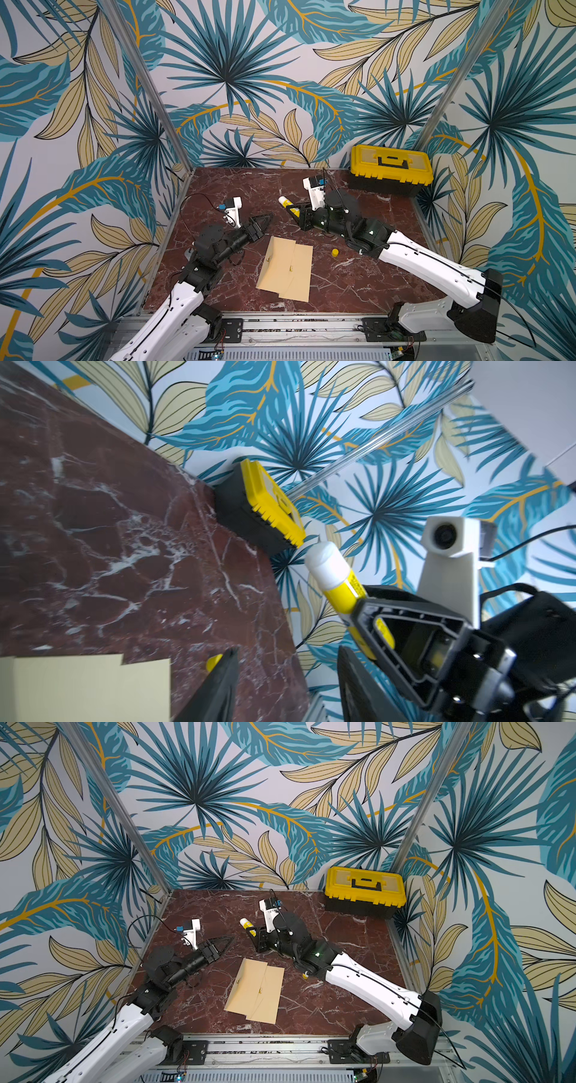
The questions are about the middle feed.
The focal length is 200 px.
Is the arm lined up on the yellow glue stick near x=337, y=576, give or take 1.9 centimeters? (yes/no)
No

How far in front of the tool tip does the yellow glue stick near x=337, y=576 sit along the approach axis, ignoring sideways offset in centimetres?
4.0 centimeters from the fingertips.

